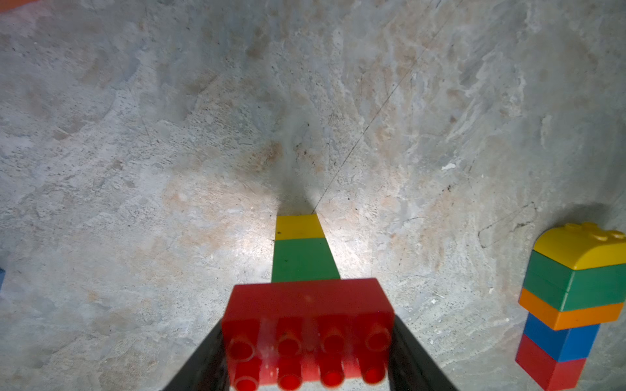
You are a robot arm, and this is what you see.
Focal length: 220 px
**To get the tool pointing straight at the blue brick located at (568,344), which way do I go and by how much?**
Right: 236 mm, down: 112 mm.

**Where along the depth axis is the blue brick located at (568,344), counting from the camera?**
199 mm.

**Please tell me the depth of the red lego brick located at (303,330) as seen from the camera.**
80 mm.

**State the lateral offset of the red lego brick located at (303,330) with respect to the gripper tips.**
Left: 2 mm.

